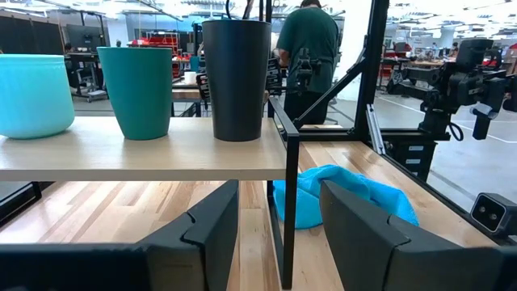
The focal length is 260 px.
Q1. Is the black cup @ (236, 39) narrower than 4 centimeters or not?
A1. No

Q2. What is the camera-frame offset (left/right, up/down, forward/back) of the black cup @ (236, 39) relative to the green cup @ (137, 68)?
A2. Right 10.2 centimeters, up 2.6 centimeters, back 0.9 centimeters

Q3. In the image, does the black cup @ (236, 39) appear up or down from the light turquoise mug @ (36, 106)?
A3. Up

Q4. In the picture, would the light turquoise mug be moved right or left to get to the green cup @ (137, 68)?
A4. Right

